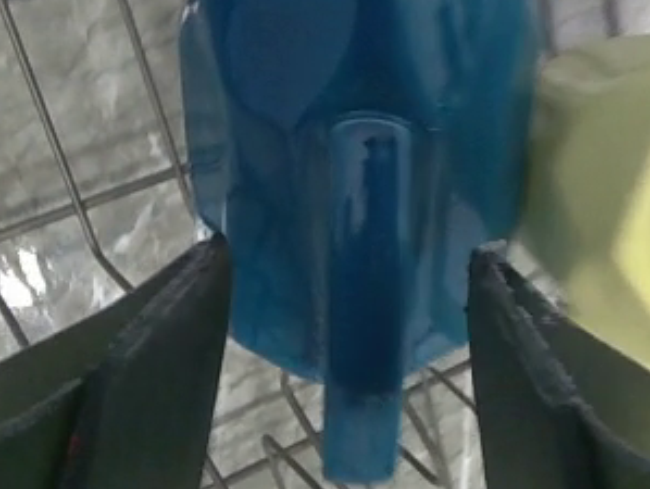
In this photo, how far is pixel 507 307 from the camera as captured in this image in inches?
4.47

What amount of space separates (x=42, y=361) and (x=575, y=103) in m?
0.120

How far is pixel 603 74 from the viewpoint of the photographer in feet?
0.569

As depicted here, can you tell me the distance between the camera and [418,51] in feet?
0.484

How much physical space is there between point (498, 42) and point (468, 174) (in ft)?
0.086

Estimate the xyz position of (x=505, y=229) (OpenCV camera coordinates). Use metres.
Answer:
(0.039, -0.003, 0.181)

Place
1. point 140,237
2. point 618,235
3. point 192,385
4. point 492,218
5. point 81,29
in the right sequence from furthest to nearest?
point 140,237 → point 81,29 → point 492,218 → point 618,235 → point 192,385

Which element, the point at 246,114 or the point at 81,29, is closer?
the point at 246,114

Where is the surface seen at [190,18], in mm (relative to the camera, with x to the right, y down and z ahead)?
(-26, -44, 165)

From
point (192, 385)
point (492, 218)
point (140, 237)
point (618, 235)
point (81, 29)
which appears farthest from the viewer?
point (140, 237)

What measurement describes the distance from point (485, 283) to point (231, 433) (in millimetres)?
215

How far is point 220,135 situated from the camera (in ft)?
0.556

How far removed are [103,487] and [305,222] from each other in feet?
0.269

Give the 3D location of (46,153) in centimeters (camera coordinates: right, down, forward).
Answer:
(-8.5, -2.8, 26.6)

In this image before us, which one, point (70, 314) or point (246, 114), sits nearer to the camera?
point (246, 114)

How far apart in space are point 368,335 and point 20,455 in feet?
0.299

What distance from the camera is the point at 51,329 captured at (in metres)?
0.285

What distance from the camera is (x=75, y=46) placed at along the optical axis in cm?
25.9

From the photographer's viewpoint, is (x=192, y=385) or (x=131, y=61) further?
(x=131, y=61)

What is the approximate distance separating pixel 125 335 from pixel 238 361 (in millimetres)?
212

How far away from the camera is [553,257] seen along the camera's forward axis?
17.7cm

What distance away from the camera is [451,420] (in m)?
0.357

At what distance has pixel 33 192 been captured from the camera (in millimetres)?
269
